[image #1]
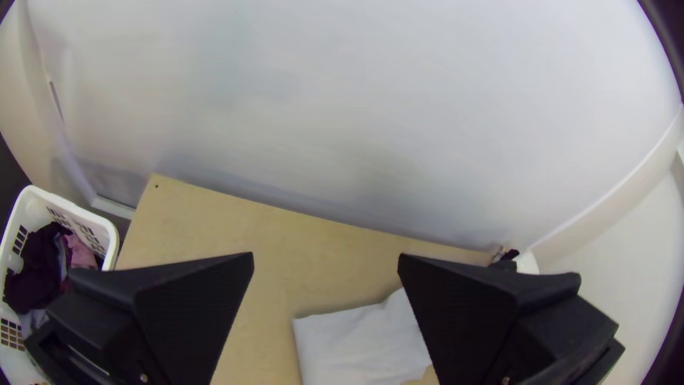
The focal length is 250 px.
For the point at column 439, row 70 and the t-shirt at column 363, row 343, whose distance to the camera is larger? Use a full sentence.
For the point at column 439, row 70 versus the t-shirt at column 363, row 343, the deeper object is the t-shirt at column 363, row 343.
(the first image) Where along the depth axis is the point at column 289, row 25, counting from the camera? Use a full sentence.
The scene depth at the point at column 289, row 25 is 10.6 inches.
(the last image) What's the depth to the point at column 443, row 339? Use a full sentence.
The point at column 443, row 339 has a depth from the camera of 2.6 inches.
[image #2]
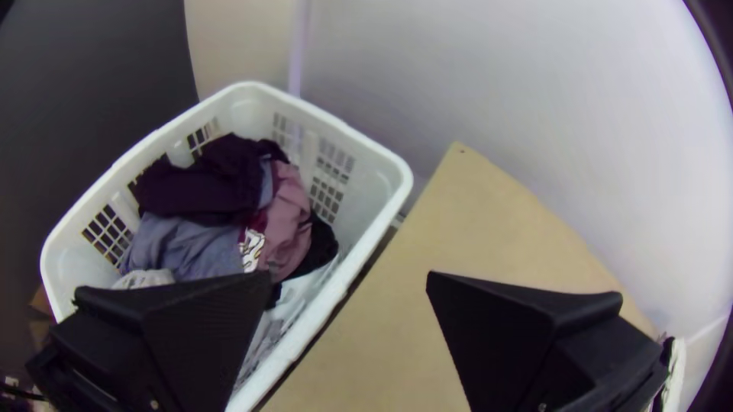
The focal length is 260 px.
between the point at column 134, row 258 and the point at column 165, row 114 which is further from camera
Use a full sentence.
Comparing how far the point at column 134, row 258 and the point at column 165, row 114 are from the camera, the farther is the point at column 165, row 114.
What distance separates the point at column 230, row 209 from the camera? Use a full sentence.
From where the picture was taken, the point at column 230, row 209 is about 15.2 inches away.
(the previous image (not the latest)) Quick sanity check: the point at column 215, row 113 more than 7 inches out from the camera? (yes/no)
Yes.
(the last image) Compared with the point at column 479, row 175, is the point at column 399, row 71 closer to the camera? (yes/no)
No.
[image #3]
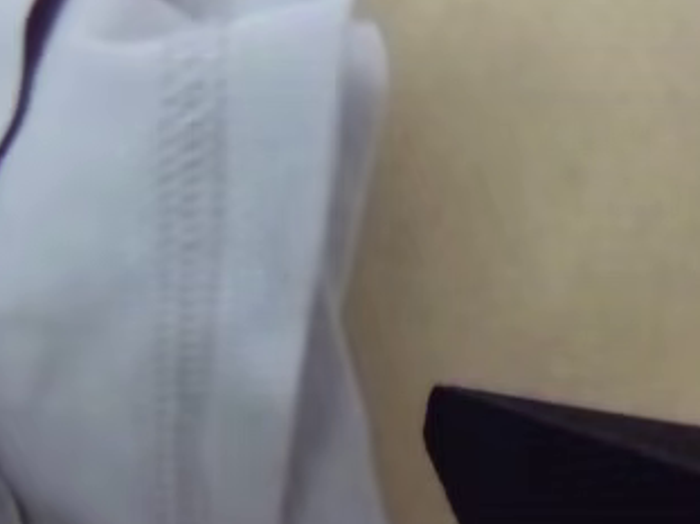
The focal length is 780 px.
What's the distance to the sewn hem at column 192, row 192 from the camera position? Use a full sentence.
The z-distance from the camera to the sewn hem at column 192, row 192 is 3.7 inches.
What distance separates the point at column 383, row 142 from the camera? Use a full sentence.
The scene depth at the point at column 383, row 142 is 6.9 inches.
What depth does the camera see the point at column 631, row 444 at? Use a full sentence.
The point at column 631, row 444 has a depth from the camera of 2.8 inches.
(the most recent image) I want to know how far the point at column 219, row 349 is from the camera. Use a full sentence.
The point at column 219, row 349 lies at roughly 3.8 inches from the camera.
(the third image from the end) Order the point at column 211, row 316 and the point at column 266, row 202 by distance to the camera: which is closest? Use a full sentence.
Measured from the camera, the closer of the point at column 211, row 316 and the point at column 266, row 202 is the point at column 211, row 316.
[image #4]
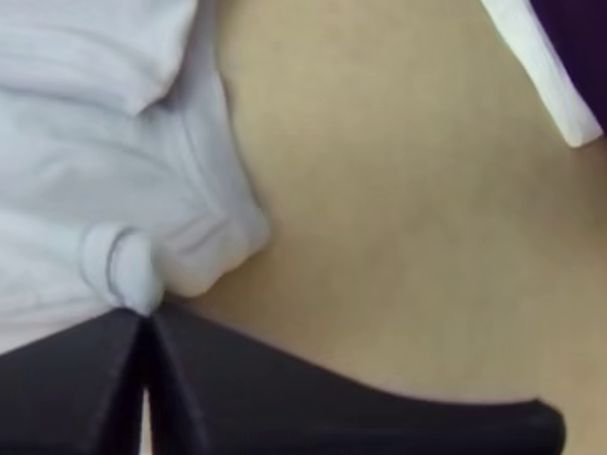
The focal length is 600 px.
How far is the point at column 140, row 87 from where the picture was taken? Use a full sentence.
Relative to the camera, the point at column 140, row 87 sits at a depth of 8.7 inches.
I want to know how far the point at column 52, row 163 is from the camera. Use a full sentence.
The point at column 52, row 163 has a depth from the camera of 8.8 inches.
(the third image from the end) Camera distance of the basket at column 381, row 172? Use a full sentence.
Seen from the camera, the basket at column 381, row 172 lies at a depth of 17.1 inches.
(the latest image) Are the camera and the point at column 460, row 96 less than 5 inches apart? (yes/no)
No.
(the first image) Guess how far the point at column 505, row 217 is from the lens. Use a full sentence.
The range from the camera to the point at column 505, row 217 is 26.1 inches.
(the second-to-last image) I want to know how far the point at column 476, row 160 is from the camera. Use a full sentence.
The point at column 476, row 160 is at a depth of 7.1 inches.
